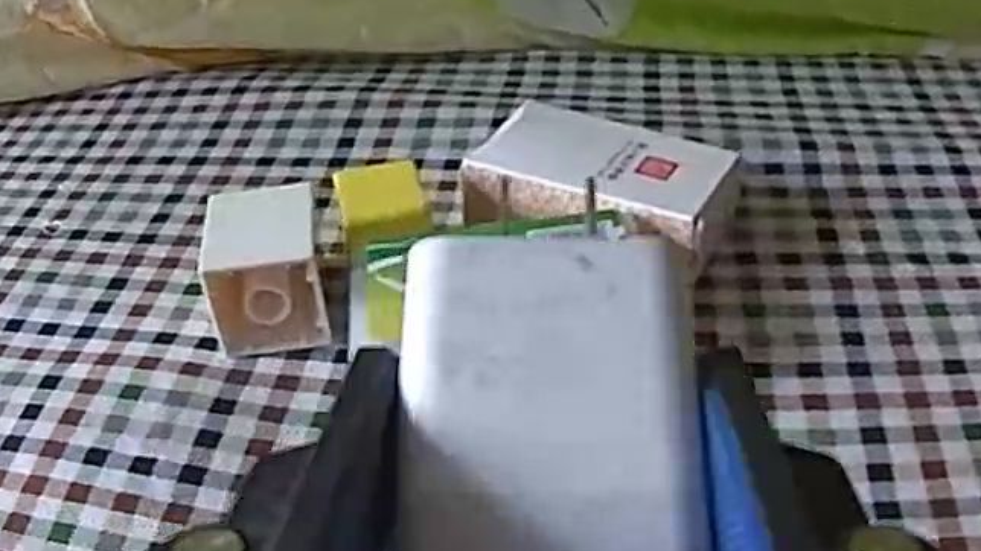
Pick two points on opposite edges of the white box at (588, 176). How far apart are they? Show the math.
Actual size ≈ 8.3 cm
Edges: (466, 155), (733, 203)
Size in pixels = √((733 − 466)² + (203 − 155)²) = 271 px
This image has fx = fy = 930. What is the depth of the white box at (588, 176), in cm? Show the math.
Distance = focal length × actual size ÷ size in pixels = 930 × 8.3 ÷ 271 = 28.5 cm
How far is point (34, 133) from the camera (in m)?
0.357
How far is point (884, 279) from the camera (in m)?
0.268
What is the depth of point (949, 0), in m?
0.356
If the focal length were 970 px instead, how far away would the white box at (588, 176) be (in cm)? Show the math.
Distance = focal length × actual size ÷ size in pixels = 970 × 8.3 ÷ 271 = 29.7 cm
